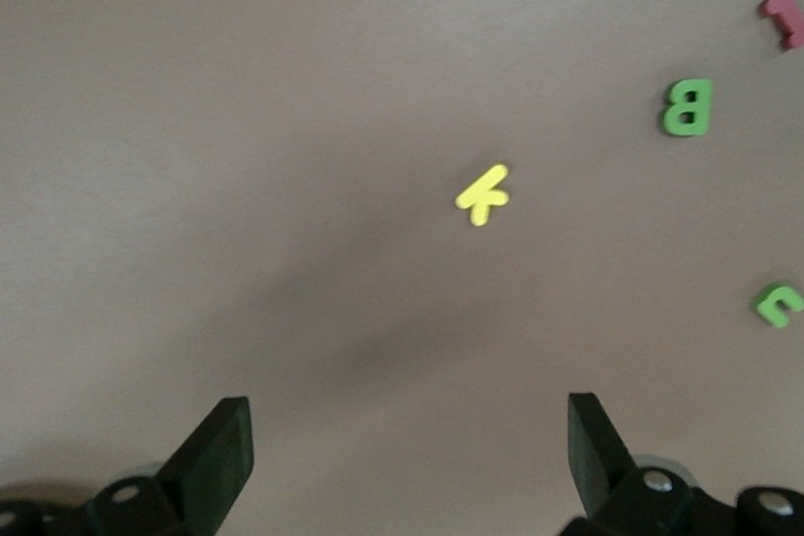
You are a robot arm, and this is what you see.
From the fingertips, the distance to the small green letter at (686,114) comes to 232 mm.
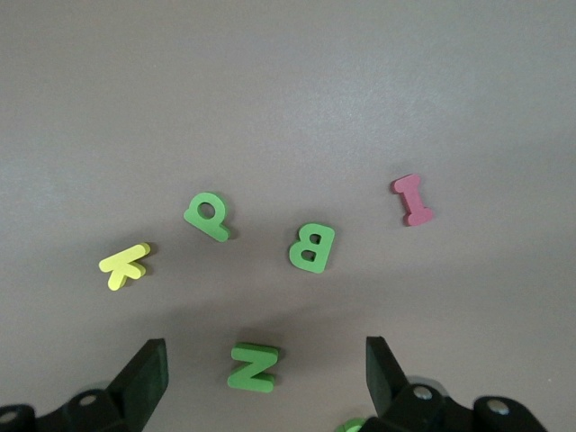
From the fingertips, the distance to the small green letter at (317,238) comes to 85 mm.
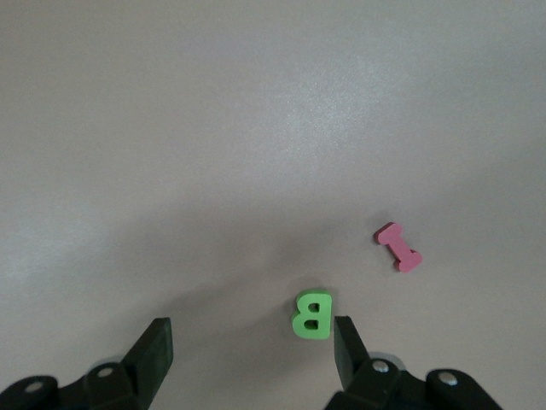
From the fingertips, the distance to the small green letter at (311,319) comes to 64 mm.
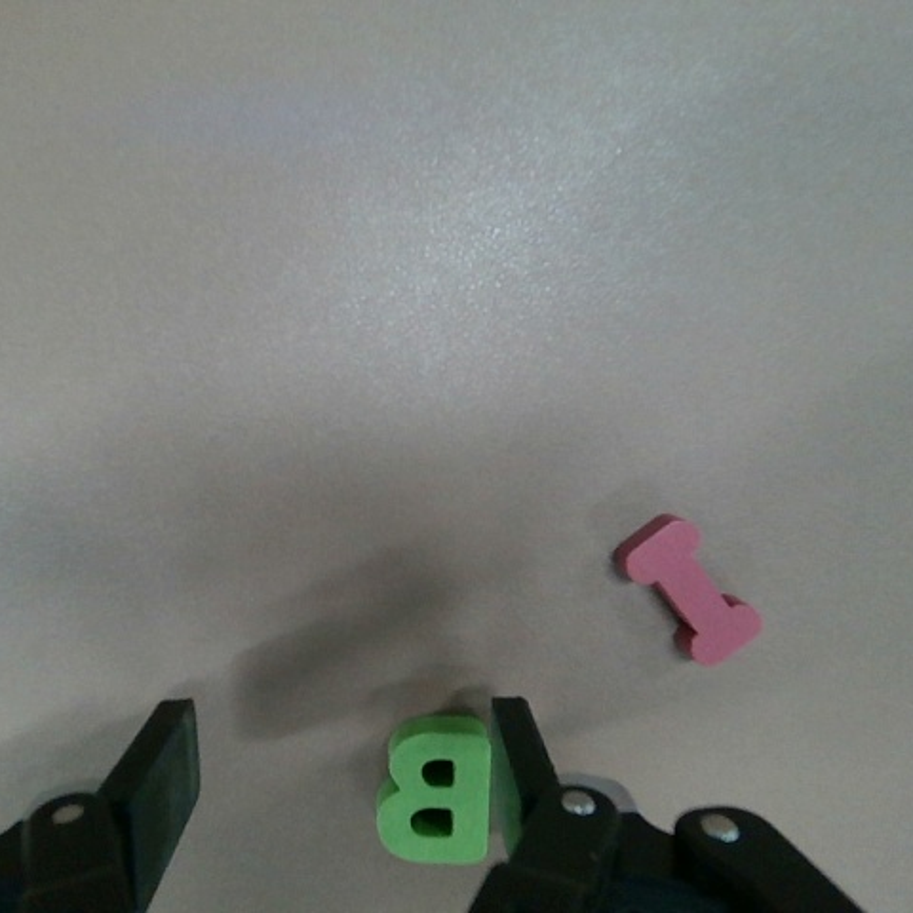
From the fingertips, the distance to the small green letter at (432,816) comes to 30 mm.
